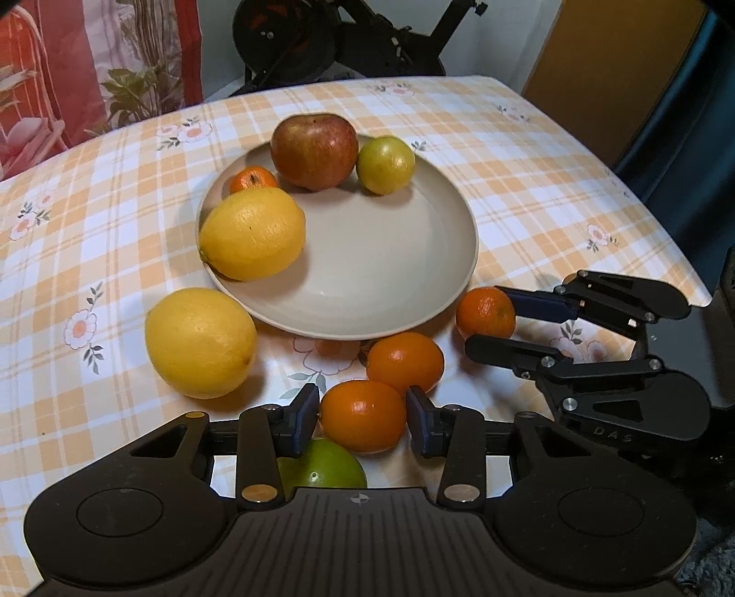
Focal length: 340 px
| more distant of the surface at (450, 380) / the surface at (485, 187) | The surface at (485, 187) |
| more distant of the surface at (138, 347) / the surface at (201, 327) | The surface at (138, 347) |
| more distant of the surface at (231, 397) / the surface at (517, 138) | The surface at (517, 138) |
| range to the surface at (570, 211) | 0.313 meters |
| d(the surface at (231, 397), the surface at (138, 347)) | 0.072 meters |
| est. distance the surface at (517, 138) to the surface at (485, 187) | 0.151 meters |
